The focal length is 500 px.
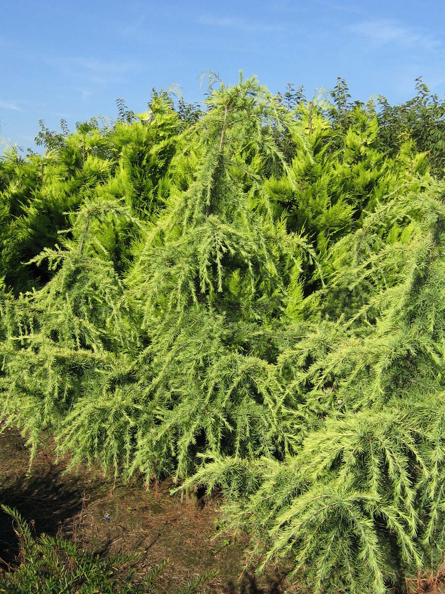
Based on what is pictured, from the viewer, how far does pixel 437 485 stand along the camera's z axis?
2.59 meters

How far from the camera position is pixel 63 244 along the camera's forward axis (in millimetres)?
5637

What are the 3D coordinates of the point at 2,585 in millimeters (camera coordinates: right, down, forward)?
(-895, 1170, 2016)

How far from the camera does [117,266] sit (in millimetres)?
5461

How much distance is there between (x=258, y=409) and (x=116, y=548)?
47.2 inches

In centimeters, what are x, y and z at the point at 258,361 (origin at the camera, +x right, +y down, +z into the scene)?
(23, 40, 311)

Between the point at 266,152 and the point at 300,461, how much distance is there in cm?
195

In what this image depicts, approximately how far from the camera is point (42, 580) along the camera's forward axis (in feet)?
7.18

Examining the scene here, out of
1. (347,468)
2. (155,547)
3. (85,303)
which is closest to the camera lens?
(347,468)

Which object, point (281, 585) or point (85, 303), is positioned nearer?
point (281, 585)

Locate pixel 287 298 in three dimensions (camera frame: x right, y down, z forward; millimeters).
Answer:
(581, 11, 4434)

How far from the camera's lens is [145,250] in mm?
3336

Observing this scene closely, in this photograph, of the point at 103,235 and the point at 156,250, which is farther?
the point at 103,235

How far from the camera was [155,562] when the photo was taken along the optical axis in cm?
291

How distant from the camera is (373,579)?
2.48 meters

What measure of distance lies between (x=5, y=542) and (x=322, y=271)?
11.9 ft

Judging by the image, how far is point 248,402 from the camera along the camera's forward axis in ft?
10.4

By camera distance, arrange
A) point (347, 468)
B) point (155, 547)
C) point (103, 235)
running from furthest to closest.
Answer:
point (103, 235) → point (155, 547) → point (347, 468)

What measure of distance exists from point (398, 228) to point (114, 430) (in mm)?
3721

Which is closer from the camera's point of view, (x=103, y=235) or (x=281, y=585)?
(x=281, y=585)

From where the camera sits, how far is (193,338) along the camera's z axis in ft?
10.5

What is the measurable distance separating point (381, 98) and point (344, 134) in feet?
7.78

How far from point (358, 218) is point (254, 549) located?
448 centimetres
